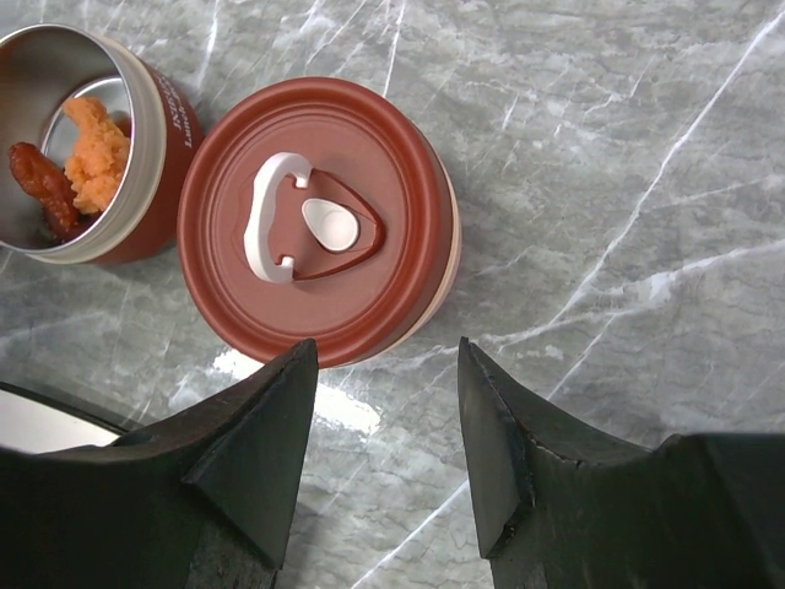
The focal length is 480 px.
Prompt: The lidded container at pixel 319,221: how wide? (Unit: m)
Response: Somewhere near 0.116 m.

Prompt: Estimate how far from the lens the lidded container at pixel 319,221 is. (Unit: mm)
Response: Looks like 180 mm.

